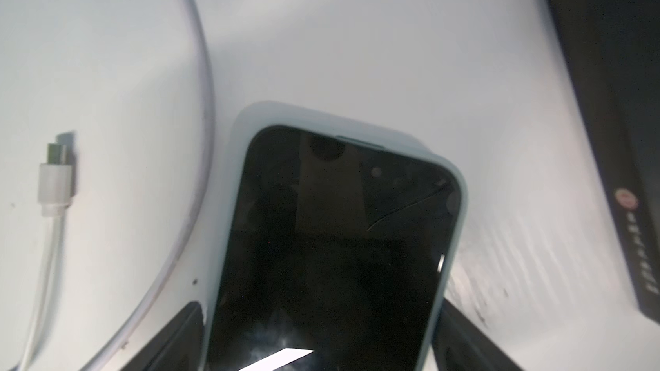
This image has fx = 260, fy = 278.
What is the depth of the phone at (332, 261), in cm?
8.6
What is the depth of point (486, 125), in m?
0.093
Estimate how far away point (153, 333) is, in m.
0.106
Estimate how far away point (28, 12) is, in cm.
10.2
